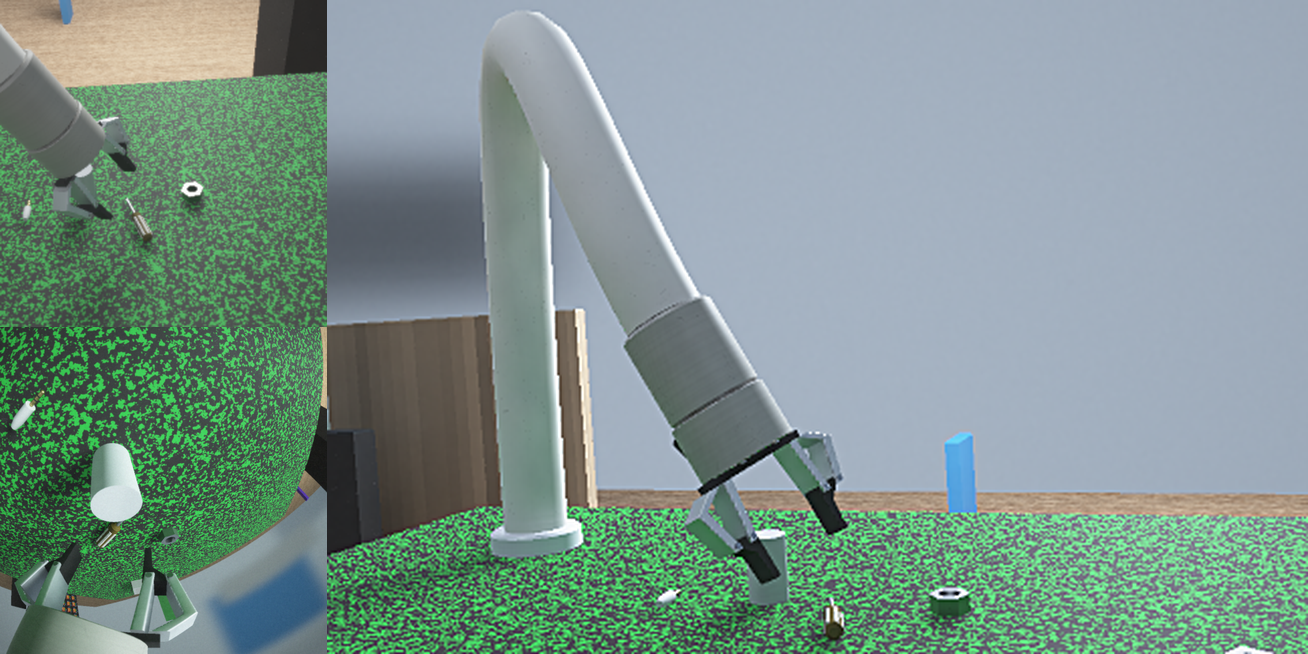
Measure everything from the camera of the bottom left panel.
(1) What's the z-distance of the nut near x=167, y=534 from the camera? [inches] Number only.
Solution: 8.6
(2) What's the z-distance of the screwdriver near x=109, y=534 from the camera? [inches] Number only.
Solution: 6.9
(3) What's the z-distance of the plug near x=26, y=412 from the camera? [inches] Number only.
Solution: 2.7
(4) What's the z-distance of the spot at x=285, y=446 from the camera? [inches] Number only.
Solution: 7.5
